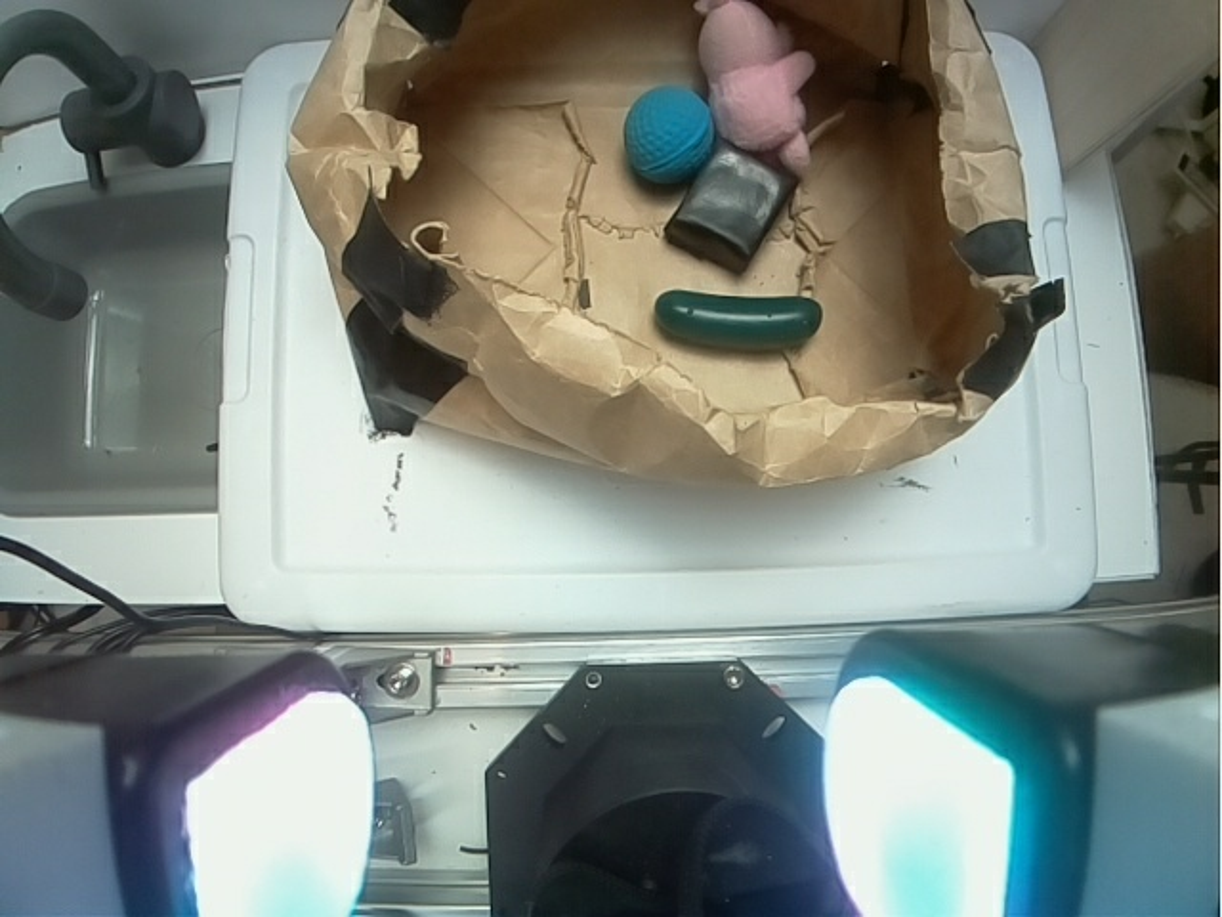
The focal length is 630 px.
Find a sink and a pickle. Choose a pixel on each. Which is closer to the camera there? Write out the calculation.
Sink: pixel (105, 344), depth ≈ 32.7 cm
Pickle: pixel (739, 318), depth ≈ 27.6 cm
Depths: 27.6 < 32.7
Closer to the camera: pickle
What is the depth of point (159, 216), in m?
0.332
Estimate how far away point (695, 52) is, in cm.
29.5
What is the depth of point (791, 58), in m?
0.258
